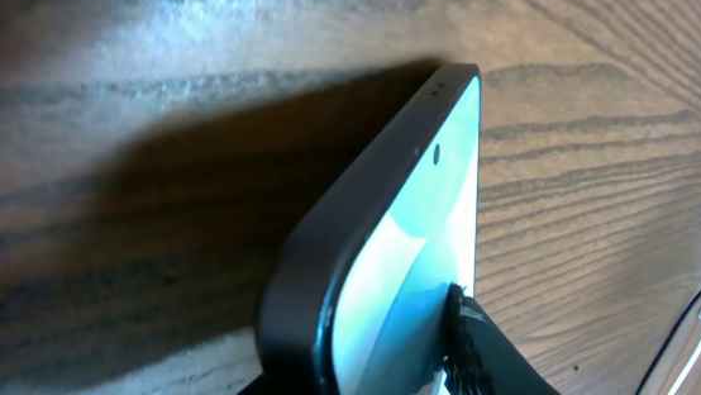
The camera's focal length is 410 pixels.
1. how do i move the hand so it points straight at the phone, left/right and up/down
Tell me briefly.
Roughly 0.003 m left and 0.038 m up.
2. How far does the phone lie from the point of view of this shot? Tell me briefly.
Approximately 0.055 m.
